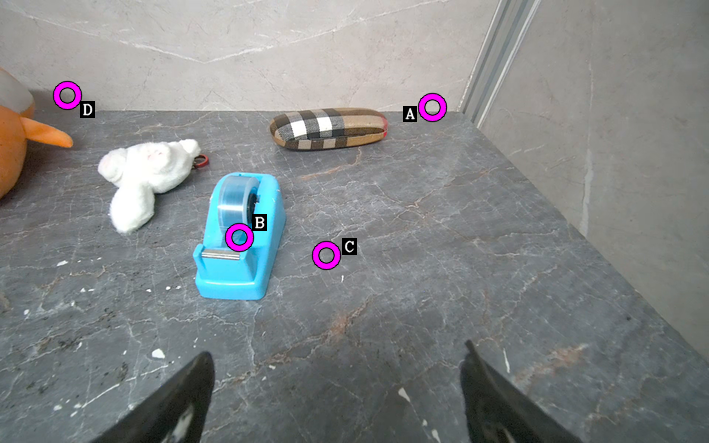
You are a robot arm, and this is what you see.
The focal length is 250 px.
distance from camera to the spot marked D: 0.357 m
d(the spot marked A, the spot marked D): 0.570 m
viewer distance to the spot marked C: 0.222 m
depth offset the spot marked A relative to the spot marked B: 0.268 m
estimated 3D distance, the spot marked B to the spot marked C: 0.074 m
